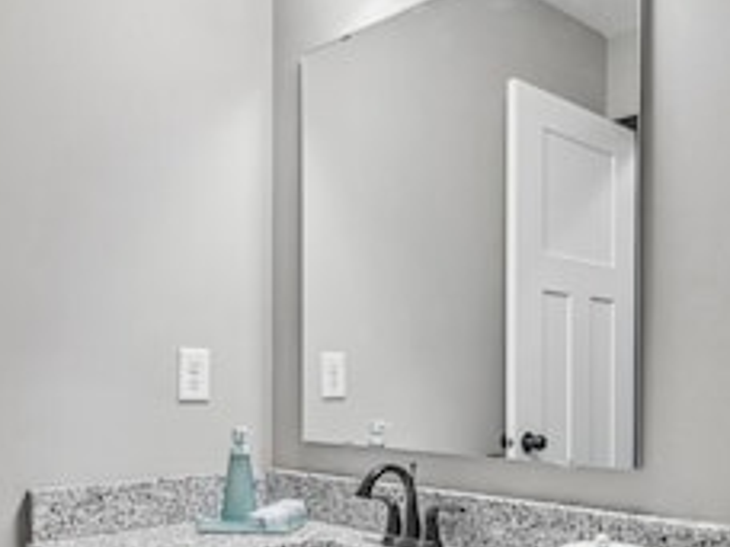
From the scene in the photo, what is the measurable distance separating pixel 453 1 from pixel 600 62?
43 centimetres

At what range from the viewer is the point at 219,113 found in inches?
86.9

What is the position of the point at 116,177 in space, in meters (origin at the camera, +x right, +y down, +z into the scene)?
(-0.52, -0.19, 2.03)

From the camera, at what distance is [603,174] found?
4.87ft

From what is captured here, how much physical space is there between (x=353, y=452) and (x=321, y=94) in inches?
33.6

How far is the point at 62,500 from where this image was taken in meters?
1.85

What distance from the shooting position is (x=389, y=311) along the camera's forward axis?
1922mm

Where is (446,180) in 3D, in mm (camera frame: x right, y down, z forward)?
(181, -182, 1803)

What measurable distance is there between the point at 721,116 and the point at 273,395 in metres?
1.31

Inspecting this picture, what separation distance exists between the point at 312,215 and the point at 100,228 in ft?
1.54

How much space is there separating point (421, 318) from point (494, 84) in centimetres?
50

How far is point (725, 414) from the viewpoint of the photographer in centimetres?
126

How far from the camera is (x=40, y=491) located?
6.04 feet

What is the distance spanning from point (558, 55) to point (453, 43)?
0.98ft

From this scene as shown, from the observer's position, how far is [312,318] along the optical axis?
6.91 feet

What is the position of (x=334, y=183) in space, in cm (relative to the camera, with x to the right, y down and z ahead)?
(-5, -20, 210)

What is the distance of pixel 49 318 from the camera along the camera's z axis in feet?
6.25

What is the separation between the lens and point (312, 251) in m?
2.13
